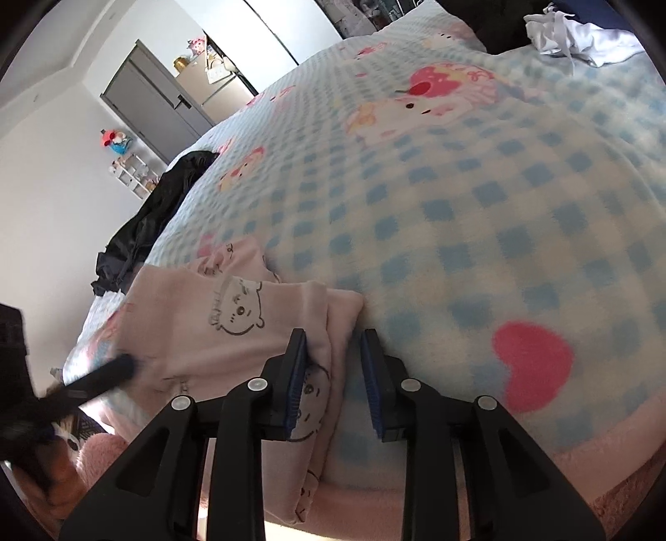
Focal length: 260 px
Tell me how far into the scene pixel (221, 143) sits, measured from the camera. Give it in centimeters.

75.1

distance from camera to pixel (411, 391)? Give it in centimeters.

7.3

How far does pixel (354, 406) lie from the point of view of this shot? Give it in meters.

0.095

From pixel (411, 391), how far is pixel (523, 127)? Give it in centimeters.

16.7

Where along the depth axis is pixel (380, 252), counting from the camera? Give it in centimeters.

12.7

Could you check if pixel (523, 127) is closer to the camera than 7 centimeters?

no

